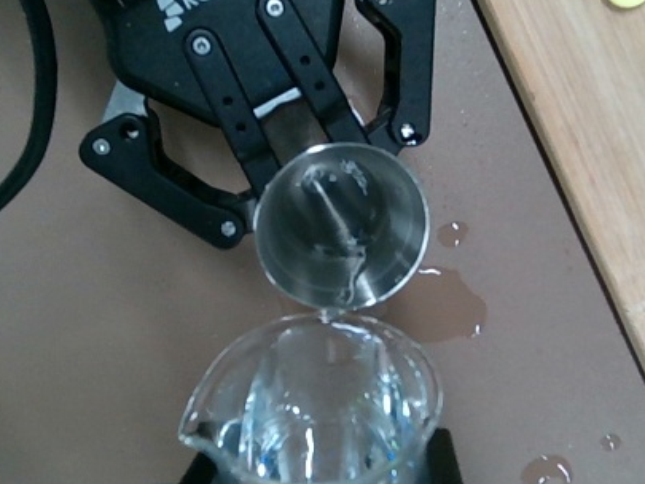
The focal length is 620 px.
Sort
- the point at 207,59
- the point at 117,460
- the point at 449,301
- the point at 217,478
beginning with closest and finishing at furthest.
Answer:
the point at 217,478 < the point at 207,59 < the point at 449,301 < the point at 117,460

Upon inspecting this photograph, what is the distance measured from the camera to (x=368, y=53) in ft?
0.920

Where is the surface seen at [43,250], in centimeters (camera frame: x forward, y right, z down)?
(31.0, -13.4, 0.4)

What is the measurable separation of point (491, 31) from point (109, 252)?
208 millimetres

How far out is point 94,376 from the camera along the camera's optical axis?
31.8 cm

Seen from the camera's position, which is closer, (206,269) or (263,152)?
(263,152)

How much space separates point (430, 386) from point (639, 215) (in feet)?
0.502

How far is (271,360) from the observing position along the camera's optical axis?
0.167 metres

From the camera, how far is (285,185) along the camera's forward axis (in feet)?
0.506

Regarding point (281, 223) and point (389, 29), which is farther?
point (389, 29)

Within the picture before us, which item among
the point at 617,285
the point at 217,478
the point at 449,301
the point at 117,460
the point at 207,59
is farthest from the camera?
the point at 117,460

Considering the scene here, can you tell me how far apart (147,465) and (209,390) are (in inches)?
7.65

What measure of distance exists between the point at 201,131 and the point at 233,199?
0.107 m

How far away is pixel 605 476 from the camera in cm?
30.4

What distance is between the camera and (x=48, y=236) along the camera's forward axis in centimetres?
30.8

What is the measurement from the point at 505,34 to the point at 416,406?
0.172 meters

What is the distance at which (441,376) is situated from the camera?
302 mm

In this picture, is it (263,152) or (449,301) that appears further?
(449,301)

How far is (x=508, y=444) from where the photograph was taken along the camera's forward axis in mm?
305

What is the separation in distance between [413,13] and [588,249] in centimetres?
16.6

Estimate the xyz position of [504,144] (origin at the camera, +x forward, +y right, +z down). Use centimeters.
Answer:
(28.1, 8.5, -4.6)

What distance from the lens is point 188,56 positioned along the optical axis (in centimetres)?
17.1

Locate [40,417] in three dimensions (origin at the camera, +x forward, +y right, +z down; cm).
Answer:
(32.4, -14.2, 8.9)
